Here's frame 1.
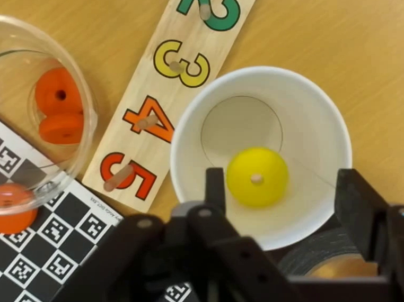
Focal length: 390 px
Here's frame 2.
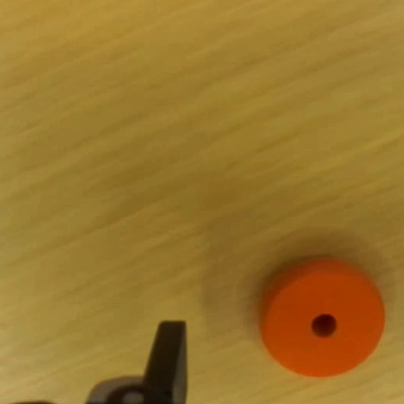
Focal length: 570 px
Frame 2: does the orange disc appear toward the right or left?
right
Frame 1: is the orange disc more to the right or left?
left
